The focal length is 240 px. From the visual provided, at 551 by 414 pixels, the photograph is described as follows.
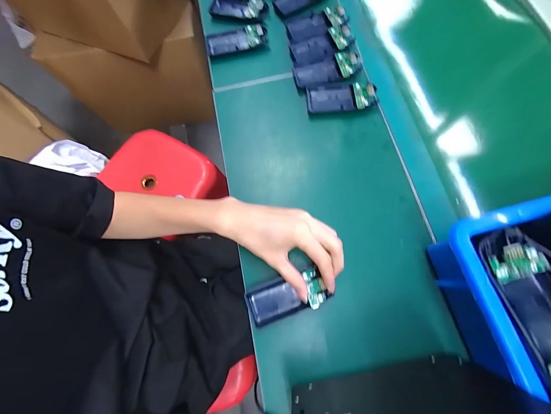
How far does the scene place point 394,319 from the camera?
0.939 ft

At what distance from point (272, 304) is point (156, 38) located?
1022 mm

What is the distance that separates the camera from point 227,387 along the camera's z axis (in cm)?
50.0

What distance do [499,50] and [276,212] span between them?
197.4cm

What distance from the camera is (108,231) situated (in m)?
0.34

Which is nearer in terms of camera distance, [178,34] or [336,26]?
[336,26]

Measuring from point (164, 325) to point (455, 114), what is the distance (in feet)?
7.87

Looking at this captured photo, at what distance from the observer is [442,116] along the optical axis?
201.2cm

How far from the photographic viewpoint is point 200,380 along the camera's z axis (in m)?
0.38

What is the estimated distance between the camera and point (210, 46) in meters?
0.40

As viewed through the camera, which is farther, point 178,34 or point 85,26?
point 178,34

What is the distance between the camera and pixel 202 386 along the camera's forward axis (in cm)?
37.5

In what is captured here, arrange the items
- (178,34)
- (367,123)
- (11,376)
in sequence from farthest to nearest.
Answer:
(178,34), (367,123), (11,376)

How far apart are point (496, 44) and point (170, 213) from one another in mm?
2049

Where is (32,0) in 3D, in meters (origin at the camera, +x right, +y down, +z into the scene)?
(-0.717, -0.609, 0.695)

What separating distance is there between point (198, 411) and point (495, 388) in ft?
1.34

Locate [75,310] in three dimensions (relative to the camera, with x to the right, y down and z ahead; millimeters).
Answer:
(-219, 113, 257)

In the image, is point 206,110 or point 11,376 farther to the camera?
point 206,110

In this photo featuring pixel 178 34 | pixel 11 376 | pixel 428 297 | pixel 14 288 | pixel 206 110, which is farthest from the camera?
pixel 206 110

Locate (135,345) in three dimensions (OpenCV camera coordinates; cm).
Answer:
(-19.3, 19.0, 32.3)

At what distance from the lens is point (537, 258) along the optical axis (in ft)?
0.67

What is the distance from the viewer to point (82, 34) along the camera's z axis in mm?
766

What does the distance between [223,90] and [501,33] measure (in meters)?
1.83
